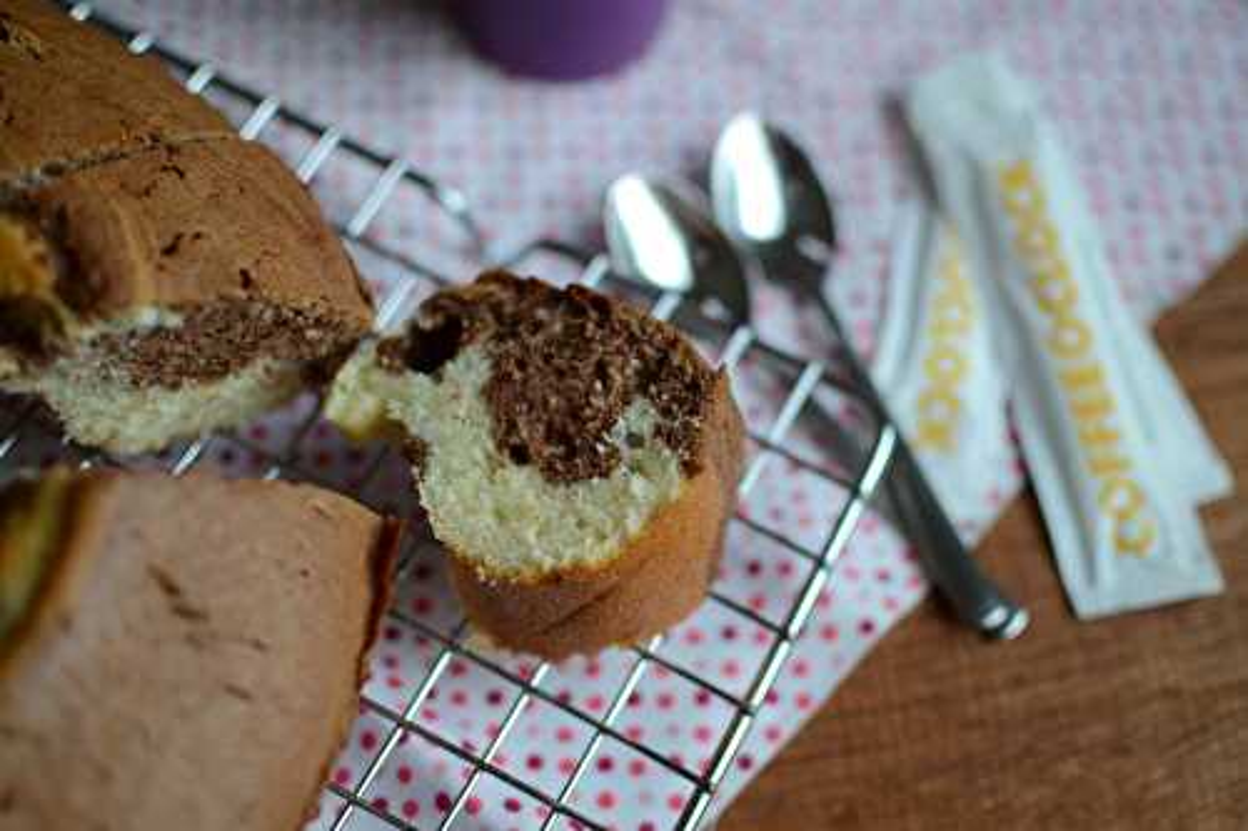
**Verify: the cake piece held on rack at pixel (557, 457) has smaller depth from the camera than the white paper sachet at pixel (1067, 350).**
Yes.

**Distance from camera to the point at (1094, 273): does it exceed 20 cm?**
Yes.

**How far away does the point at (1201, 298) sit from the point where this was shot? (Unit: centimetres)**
Roughly 45.5 cm.

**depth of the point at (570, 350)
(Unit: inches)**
Roughly 15.1 in.

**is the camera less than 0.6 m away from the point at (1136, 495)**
Yes.

